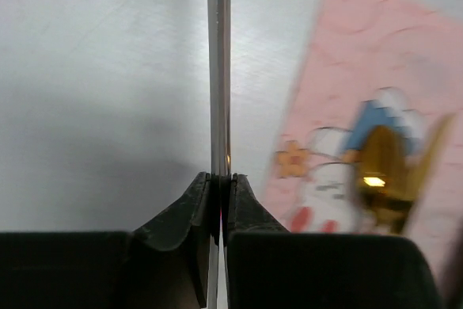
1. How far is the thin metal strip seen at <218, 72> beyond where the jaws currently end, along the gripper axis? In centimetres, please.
6.8 centimetres
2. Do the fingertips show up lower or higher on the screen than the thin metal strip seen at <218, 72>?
Lower
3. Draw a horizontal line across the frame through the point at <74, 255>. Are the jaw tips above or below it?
Above
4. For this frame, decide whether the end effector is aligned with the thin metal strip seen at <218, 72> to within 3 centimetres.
Yes
